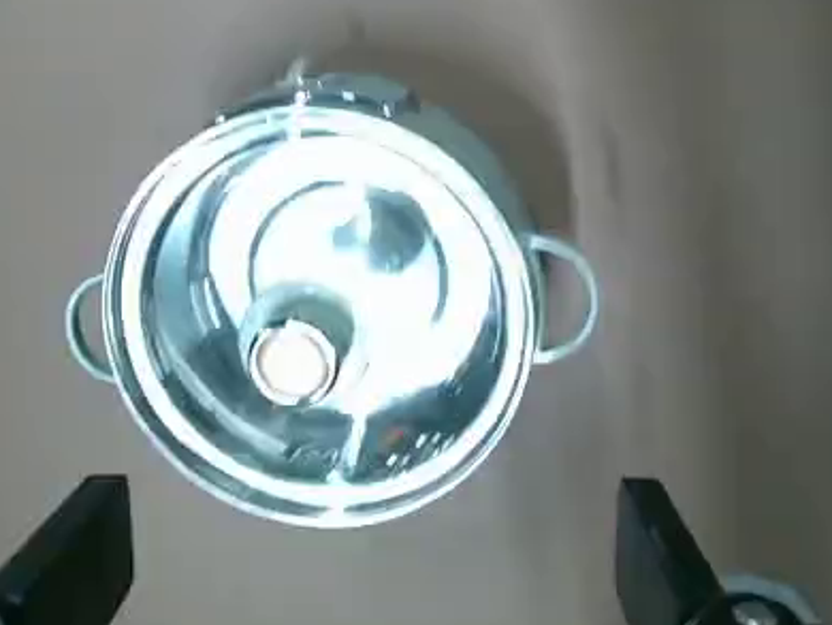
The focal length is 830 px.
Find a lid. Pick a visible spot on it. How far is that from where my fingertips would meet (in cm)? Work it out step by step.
Where the fingertips would meet: pixel (380, 489), depth: about 15.6 cm
Lid: pixel (318, 316), depth: about 42.0 cm
Ahead = object depth - fingertip depth = 42.0 - 15.6 = 26.4 cm
Right of the fingertips: about -4.5 cm
Down from the fingertips: about -0.2 cm
Straight-line distance = sqrt(ahead^2 + right^2 + down^2) = sqrt(26.4^2 + (-4.5)^2 + (-0.2)^2) = 26.8 cm
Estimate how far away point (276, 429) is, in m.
0.504
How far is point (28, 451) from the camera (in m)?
0.642
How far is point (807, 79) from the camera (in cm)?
53.5
